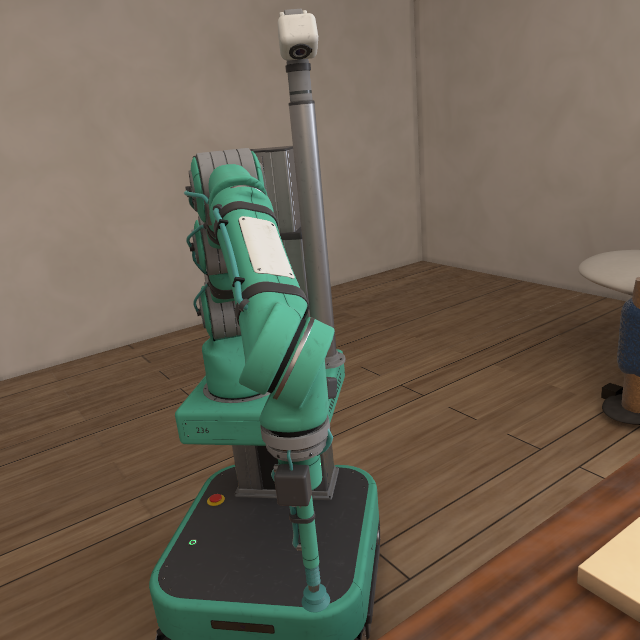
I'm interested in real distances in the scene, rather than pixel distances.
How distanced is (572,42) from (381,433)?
8.490 feet

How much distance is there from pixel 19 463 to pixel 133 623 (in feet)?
3.671

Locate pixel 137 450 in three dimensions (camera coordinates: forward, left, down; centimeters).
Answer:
(236.9, 74.3, 53.1)

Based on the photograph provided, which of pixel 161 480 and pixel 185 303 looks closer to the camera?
pixel 161 480

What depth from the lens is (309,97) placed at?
1.144 meters

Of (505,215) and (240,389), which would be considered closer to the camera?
(240,389)

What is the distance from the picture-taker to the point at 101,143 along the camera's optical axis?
3.227 m

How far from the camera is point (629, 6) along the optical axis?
304.9 cm

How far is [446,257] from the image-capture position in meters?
4.612

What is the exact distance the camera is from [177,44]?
3.340 m

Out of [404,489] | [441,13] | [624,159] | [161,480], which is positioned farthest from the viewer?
[441,13]

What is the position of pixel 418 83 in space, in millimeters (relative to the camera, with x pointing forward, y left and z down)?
(4378, -741, -1780)

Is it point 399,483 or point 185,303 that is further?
point 185,303

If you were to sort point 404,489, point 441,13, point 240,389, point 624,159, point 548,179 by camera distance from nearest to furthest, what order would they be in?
point 240,389 → point 404,489 → point 624,159 → point 548,179 → point 441,13

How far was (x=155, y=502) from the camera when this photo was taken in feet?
6.646

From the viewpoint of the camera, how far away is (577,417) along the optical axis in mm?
2298

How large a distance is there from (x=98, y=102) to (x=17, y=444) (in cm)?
184.8

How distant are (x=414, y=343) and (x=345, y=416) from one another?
33.50 inches

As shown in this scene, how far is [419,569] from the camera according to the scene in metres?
1.621

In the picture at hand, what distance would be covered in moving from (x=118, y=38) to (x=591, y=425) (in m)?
3.025

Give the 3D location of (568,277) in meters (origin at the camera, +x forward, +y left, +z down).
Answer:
(3.764, -1.607, -0.275)

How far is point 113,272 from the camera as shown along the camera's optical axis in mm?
3422

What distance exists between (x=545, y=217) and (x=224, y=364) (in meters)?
3.183
